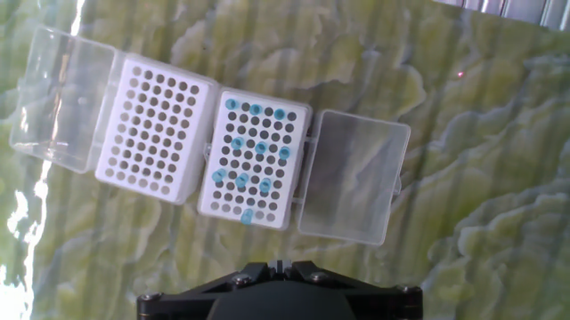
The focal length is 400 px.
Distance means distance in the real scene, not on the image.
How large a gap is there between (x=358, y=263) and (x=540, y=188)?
0.205 metres

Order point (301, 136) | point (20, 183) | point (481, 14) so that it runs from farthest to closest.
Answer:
point (20, 183) > point (481, 14) > point (301, 136)

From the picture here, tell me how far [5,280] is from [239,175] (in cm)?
29.9

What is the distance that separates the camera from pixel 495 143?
16.40 inches

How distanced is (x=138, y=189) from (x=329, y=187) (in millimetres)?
189

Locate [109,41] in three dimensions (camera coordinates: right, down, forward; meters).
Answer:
(-0.180, -0.116, 0.407)

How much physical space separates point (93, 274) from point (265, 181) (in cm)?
22.9

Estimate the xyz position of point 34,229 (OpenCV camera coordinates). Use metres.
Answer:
(-0.272, 0.078, 0.433)

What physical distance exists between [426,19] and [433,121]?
102 mm

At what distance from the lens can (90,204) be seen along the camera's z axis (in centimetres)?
42.8

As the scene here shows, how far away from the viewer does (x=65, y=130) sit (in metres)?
0.418

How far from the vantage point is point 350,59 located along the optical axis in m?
0.407

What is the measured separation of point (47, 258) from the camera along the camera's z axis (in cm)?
43.6

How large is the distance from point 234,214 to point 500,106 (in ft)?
0.948

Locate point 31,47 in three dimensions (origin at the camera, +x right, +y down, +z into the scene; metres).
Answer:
(-0.260, -0.111, 0.409)

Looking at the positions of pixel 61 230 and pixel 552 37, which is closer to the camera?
pixel 552 37

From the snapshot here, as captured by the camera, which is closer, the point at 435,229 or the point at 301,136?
the point at 301,136

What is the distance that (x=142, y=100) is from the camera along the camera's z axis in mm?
362

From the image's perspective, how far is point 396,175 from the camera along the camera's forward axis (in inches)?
16.61

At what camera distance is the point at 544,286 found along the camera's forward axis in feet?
1.422

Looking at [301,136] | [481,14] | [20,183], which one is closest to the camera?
[301,136]

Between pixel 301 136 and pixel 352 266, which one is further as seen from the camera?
pixel 352 266

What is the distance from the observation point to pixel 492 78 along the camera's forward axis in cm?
40.8
